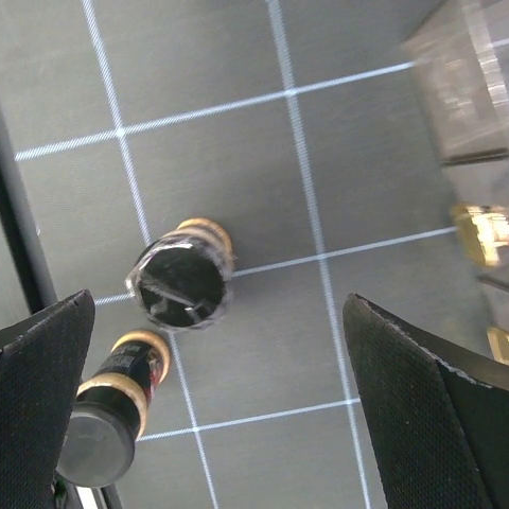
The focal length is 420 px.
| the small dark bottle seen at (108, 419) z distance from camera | 18.1 centimetres |
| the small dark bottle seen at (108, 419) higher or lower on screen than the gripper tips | lower |
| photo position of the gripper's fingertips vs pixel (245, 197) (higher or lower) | lower |
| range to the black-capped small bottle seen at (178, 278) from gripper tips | 2.5 centimetres |
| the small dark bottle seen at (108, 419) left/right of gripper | left |
